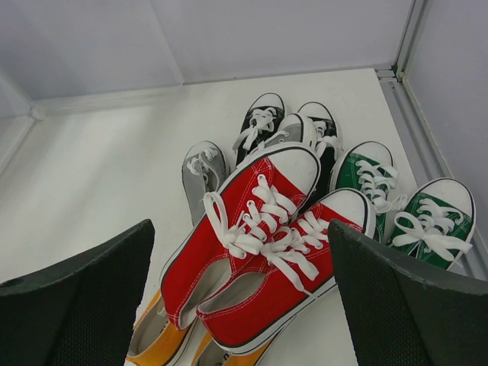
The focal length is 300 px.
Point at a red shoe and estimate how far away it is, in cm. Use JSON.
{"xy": [271, 183], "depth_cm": 34.3}
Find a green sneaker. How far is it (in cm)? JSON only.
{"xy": [435, 229], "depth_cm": 37.1}
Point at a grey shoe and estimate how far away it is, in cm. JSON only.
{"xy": [206, 169], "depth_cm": 44.9}
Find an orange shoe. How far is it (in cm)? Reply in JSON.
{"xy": [158, 345], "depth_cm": 34.4}
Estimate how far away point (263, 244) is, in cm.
32.5
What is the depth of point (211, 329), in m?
0.291
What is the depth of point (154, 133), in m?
0.659
